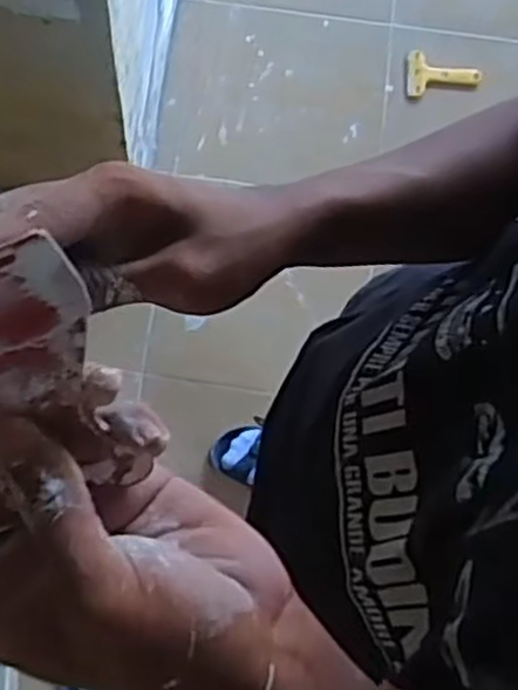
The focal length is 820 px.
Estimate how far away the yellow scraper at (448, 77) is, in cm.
170.1
